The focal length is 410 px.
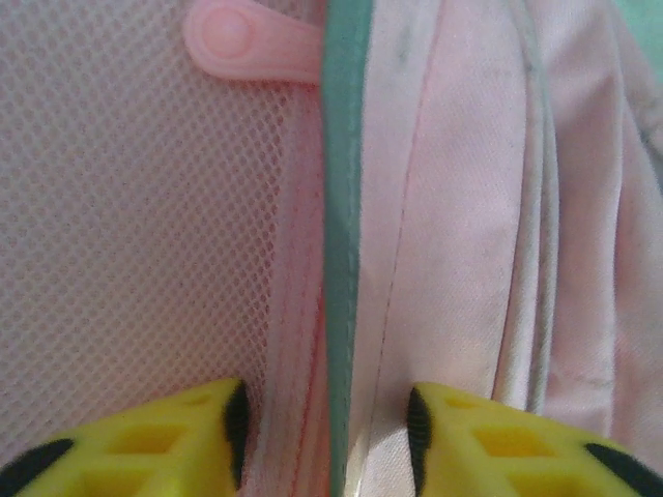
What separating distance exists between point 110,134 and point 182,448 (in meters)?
0.051

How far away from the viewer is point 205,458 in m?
0.062

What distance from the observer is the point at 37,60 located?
0.062m

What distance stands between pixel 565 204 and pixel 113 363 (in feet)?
0.430

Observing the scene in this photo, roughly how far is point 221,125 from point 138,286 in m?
0.032

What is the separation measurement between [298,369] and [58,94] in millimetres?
64

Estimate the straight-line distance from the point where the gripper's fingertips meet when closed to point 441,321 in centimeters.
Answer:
3.2

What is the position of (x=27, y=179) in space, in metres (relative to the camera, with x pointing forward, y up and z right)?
(0.064, 0.011, -0.048)

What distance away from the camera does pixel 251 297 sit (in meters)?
0.081

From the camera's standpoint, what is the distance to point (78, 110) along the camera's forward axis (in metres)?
0.065

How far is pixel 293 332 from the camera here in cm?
8.1

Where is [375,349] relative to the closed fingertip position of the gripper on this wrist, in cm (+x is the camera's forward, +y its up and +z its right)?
(0.0, 1.1, 0.9)

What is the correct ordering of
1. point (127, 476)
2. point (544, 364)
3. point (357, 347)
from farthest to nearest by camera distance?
point (544, 364), point (357, 347), point (127, 476)

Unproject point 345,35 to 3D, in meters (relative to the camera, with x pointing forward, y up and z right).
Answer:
(0.073, 0.039, 0.003)

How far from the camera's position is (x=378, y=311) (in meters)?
0.093

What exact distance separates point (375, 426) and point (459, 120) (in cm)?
7.6

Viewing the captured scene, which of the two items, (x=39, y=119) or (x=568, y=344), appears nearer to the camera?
(x=39, y=119)

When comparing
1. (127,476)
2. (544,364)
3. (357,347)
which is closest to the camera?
(127,476)

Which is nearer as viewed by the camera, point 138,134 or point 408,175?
point 138,134

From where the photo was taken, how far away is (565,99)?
0.413 ft

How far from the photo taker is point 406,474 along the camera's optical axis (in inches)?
3.81

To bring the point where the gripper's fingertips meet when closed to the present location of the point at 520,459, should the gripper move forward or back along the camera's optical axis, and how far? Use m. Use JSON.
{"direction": "back", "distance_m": 0.034}

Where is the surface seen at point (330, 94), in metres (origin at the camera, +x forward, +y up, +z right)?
(0.073, 0.028, 0.001)

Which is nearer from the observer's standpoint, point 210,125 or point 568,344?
point 210,125

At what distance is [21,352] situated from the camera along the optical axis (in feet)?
0.219

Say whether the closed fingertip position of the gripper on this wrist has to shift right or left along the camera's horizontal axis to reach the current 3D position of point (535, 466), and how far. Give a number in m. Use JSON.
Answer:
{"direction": "right", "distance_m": 0.028}

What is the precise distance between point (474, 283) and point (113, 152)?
0.283 ft
